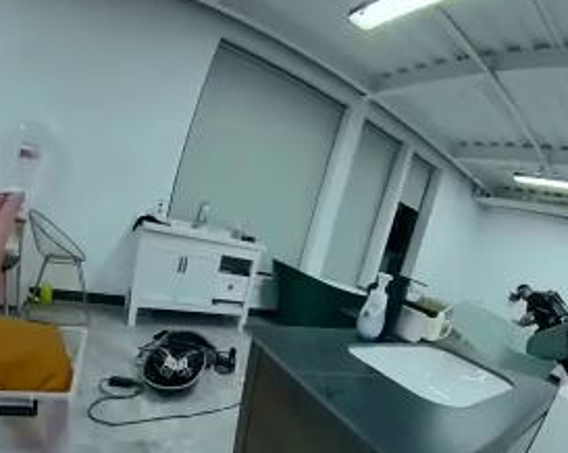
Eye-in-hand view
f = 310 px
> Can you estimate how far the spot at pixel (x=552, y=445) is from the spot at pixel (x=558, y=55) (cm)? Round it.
Roughly 271 cm.
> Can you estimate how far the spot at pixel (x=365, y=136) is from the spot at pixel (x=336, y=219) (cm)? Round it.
Roughly 114 cm.
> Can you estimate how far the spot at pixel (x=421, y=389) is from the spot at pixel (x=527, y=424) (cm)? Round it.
Roughly 27 cm.
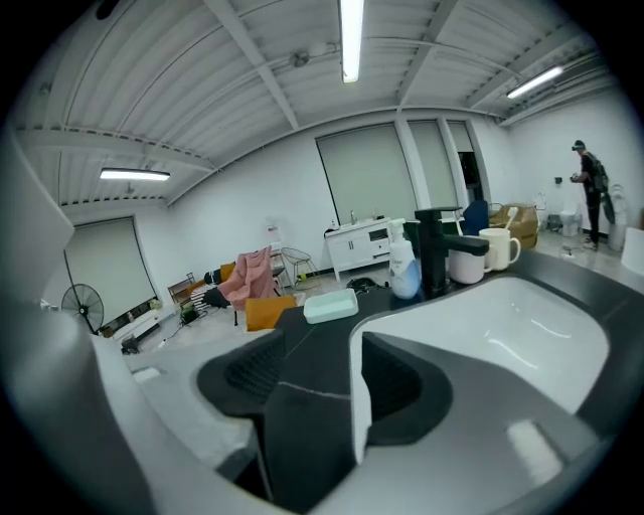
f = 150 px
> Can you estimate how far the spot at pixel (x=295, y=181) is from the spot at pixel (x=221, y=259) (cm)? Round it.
Roughly 234 cm.
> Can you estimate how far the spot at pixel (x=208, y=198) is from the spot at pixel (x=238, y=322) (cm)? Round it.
Roughly 275 cm.
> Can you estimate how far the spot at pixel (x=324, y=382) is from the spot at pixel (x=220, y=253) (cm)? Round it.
Roughly 368 cm.
